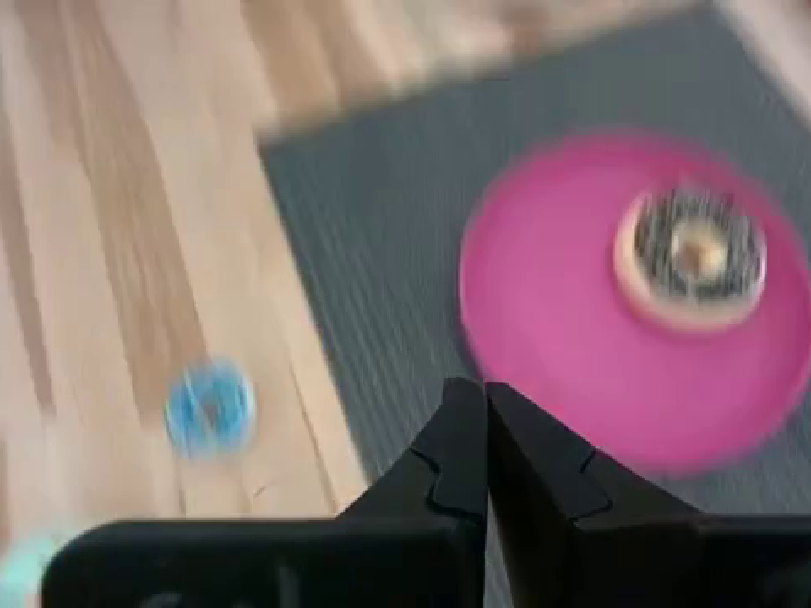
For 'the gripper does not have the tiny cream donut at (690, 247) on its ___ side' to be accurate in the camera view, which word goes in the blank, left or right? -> left
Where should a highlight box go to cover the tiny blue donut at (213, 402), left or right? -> left
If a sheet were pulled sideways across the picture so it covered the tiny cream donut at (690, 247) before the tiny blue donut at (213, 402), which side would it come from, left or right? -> right
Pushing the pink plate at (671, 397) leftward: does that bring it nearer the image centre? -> yes
